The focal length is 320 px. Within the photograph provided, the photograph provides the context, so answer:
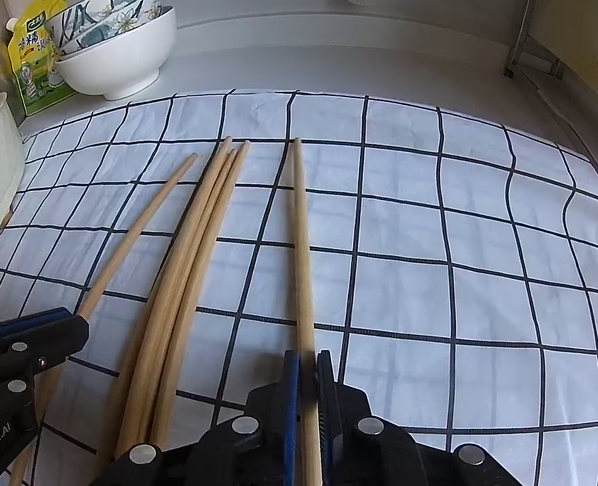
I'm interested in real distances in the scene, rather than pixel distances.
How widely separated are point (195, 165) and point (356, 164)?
0.331ft

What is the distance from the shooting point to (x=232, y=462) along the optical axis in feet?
0.19

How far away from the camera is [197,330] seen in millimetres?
135

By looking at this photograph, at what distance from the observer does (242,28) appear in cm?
31.7

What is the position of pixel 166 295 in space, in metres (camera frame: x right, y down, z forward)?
(-0.059, 0.022, 0.135)

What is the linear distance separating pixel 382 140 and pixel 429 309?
0.11m

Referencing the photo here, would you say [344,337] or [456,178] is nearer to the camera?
[344,337]

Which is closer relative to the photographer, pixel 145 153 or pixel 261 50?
pixel 145 153

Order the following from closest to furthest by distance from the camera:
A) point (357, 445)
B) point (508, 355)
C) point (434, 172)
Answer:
point (357, 445), point (508, 355), point (434, 172)

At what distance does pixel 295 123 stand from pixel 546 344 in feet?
0.62

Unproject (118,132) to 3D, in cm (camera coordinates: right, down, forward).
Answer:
(-14.4, -9.4, 22.3)

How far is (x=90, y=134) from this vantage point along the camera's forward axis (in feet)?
0.75

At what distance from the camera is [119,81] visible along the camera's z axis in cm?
25.4

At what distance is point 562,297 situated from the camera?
13.1cm

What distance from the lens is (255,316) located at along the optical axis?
13.8 centimetres

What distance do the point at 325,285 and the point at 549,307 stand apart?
0.12 metres

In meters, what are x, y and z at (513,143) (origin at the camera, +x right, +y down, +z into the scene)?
(0.135, -0.069, 0.168)

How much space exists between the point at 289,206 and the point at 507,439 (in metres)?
0.16

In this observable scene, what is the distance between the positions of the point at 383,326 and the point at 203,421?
0.09 meters

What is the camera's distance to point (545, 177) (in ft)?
0.52

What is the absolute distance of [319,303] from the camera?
0.458 feet

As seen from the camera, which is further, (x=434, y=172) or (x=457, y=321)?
(x=434, y=172)

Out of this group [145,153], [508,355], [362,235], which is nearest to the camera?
[508,355]
